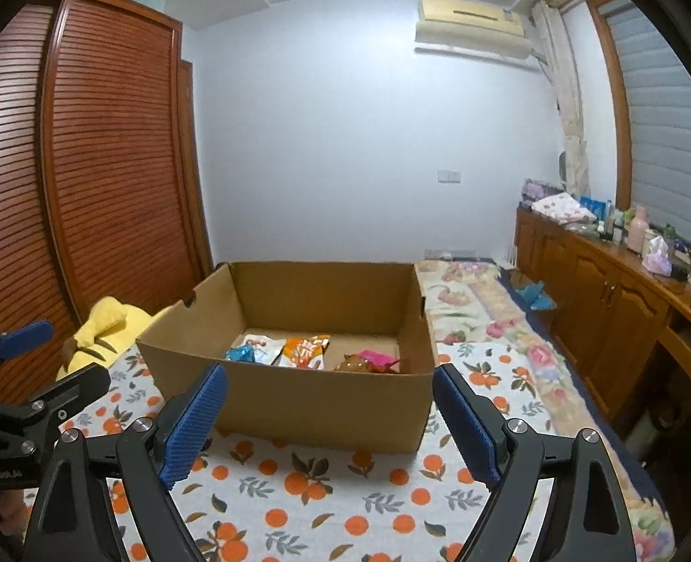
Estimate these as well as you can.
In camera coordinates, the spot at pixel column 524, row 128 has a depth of 167.4 cm.
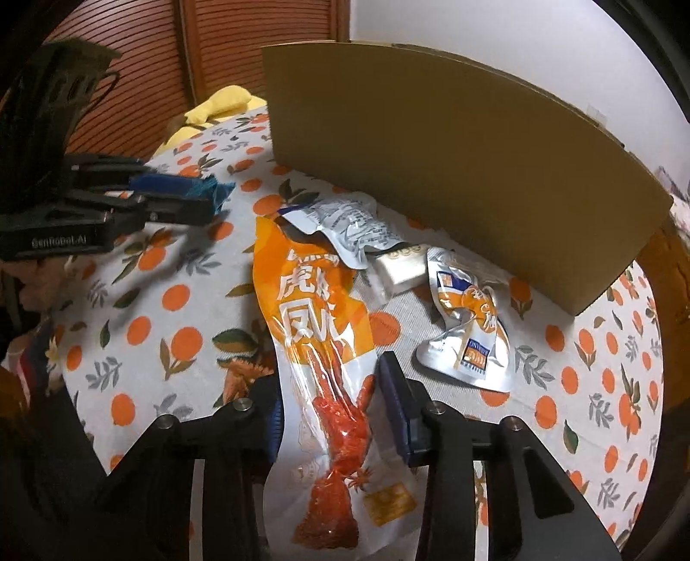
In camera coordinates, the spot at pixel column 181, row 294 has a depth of 15.1 cm.
